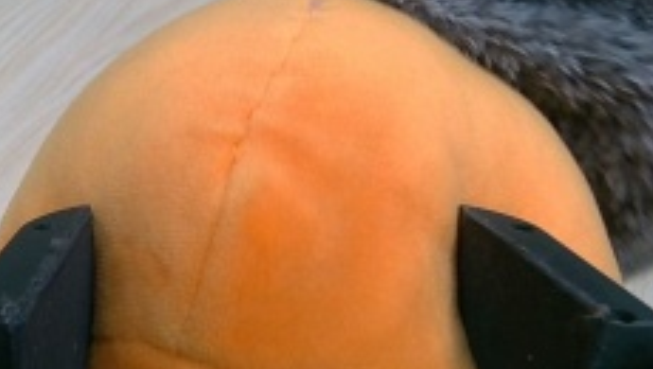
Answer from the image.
(1) Find the depth of the surface at (7, 344). Reply in plain English.
Solution: Estimated at 5.9 cm.
(2) How far is the surface at (370, 367) away from the surface at (356, 208)? Reply in plain English.
Solution: Estimated: 2.2 cm.
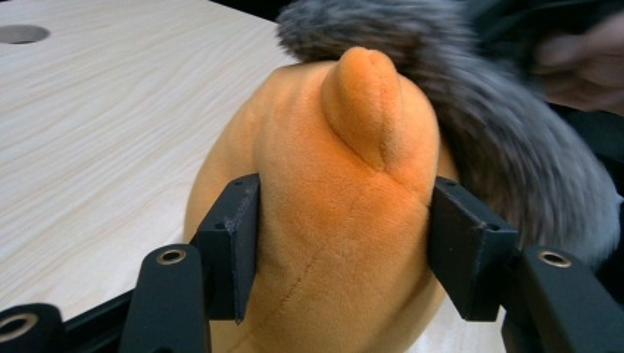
(3) Find the depth of the surface at (583, 18). Reply in plain English.
Solution: Estimated at 13.4 cm.
(4) How far is the surface at (540, 259) away from the surface at (583, 18)? Reply in plain English.
Solution: Estimated: 12.9 cm.
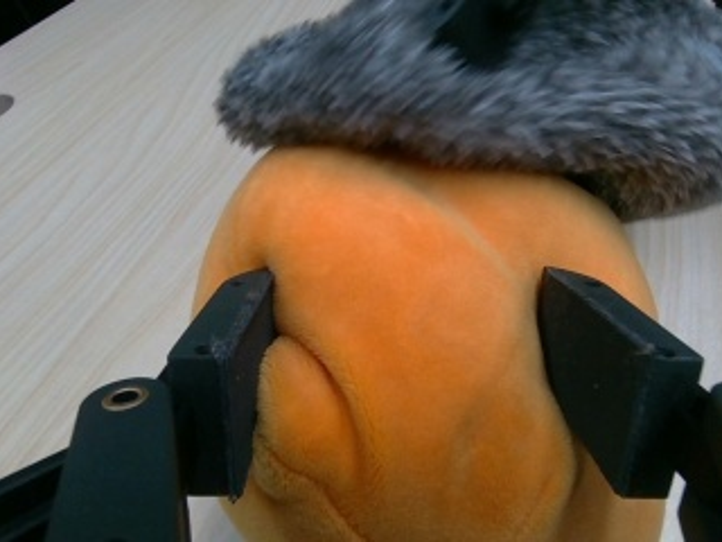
(5) Find the depth of the surface at (698, 436). Reply in plain English.
Solution: Estimated at 6.5 cm.
(6) How far is the surface at (522, 511) away from the surface at (64, 319)? Reply in plain English.
Solution: Estimated: 21.7 cm.
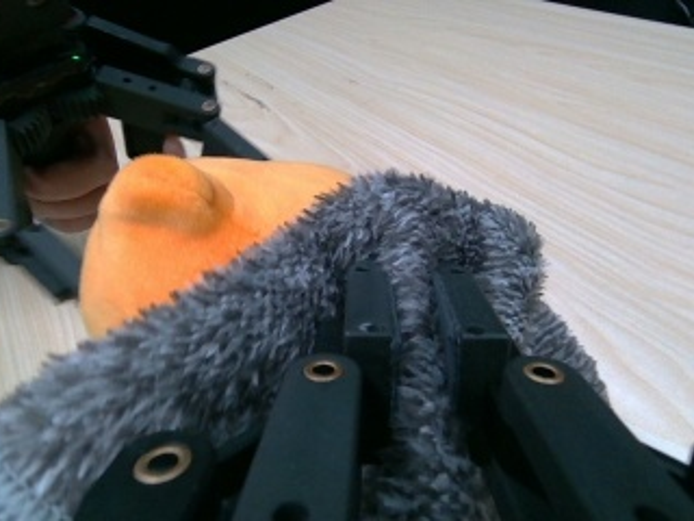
(7) Find the depth of the surface at (564, 344). Reply in plain English.
Solution: Estimated at 10.5 cm.
(8) How far is the surface at (404, 281) away from the surface at (564, 344)? Reply in plain English.
Solution: Estimated: 4.1 cm.
